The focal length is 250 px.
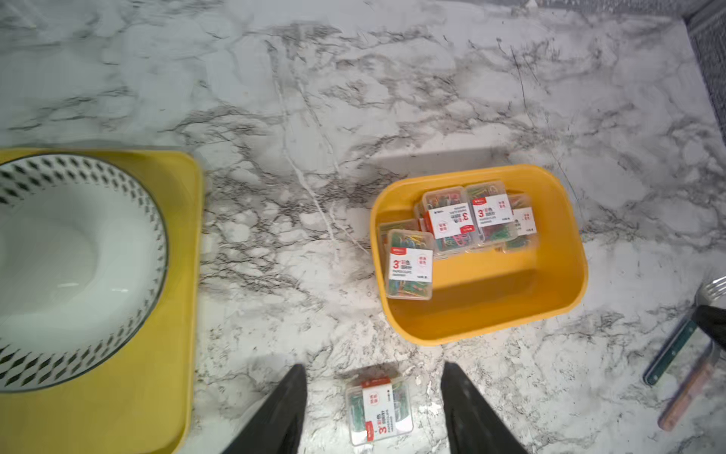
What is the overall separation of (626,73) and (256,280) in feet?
2.122

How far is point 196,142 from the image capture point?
0.304 metres

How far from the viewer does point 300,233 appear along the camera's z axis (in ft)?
1.003

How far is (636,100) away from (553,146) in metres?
0.188

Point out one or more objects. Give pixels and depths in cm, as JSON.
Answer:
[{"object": "bowl", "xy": [78, 266], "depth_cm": 24.0}]

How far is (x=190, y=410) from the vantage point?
0.836 feet

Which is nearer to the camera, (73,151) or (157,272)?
(157,272)

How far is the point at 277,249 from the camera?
299 mm

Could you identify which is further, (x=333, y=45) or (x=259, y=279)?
(x=333, y=45)

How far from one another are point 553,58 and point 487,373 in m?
0.456

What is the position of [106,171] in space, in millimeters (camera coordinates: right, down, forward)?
(-265, -56, 253)

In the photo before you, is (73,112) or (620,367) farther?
(620,367)

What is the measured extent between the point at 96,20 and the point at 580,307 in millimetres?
706

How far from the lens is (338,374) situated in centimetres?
28.8

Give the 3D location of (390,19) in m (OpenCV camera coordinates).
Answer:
(0.028, -0.291, 0.372)

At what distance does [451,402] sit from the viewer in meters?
0.077

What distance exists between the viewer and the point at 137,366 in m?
0.257

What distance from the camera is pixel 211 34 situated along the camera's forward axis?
0.328 m
